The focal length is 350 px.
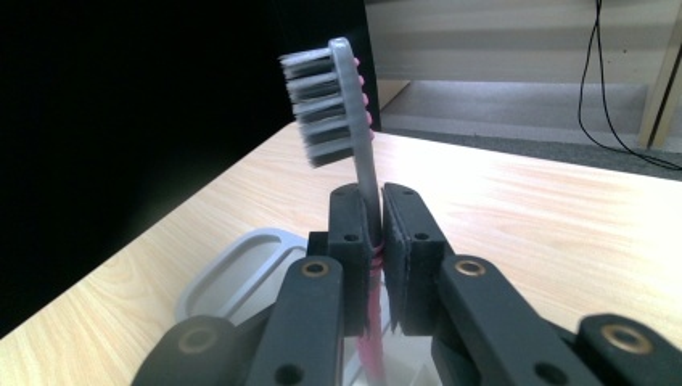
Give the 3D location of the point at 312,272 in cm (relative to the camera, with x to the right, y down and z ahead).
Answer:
(-0.5, 1.6, 6.9)

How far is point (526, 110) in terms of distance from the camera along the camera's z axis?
154.8cm

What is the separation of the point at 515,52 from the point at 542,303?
1250 millimetres

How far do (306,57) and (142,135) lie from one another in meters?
1.162

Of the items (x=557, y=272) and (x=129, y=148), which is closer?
(x=557, y=272)

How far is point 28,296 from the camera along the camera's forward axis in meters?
0.956

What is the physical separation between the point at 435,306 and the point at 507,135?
160.4cm

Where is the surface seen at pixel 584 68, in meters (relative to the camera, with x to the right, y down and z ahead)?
(0.823, -0.421, 1.161)

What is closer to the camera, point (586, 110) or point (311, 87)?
point (311, 87)

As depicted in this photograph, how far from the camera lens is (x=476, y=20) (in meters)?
1.250

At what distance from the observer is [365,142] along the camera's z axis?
8.9 cm

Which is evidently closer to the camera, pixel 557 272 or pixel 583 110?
pixel 557 272

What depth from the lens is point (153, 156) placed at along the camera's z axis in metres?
1.117

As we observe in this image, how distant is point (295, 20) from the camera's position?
121.1 centimetres

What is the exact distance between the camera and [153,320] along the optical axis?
1.112 ft

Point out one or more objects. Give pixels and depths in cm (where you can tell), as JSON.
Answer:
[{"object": "pink handle", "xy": [370, 338]}, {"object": "stem", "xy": [369, 182], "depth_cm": 9.1}]

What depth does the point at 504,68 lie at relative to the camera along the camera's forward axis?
1305mm

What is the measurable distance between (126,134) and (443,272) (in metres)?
1.189
